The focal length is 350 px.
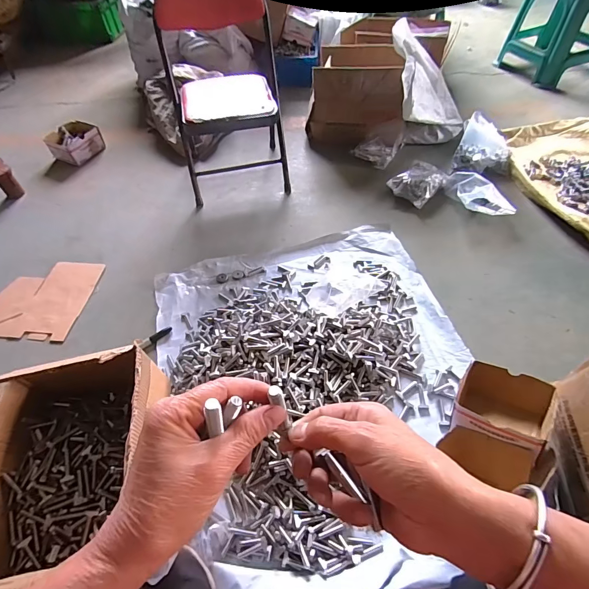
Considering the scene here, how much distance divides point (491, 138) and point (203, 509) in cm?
134.9

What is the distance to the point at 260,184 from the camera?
126.8 centimetres

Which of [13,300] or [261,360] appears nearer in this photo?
[261,360]

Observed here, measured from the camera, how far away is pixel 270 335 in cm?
78.2

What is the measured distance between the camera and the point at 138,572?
18.5cm

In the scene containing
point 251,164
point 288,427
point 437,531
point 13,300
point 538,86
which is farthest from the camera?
point 538,86

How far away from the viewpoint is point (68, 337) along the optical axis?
906 mm

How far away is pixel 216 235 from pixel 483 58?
1.714m

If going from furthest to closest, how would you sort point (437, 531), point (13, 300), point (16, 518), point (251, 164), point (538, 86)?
point (538, 86) > point (251, 164) > point (13, 300) > point (16, 518) > point (437, 531)

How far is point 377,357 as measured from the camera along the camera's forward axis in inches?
30.32

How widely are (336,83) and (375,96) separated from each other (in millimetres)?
148

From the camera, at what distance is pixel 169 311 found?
3.072ft

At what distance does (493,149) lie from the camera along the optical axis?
3.852 feet

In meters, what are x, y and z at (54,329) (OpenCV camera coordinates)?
(-0.628, 0.091, 0.924)

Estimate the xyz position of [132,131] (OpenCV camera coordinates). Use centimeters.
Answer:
(-70.6, -70.8, 153.8)

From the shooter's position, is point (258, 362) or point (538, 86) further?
point (538, 86)

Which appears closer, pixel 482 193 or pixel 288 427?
pixel 288 427

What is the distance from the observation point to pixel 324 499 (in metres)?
0.229

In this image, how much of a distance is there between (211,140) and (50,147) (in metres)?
0.654

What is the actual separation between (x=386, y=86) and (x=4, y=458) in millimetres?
1426

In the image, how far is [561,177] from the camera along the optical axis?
3.842ft

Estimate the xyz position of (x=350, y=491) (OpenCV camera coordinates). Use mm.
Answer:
(38, 133, 238)

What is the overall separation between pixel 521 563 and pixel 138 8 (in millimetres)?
2064
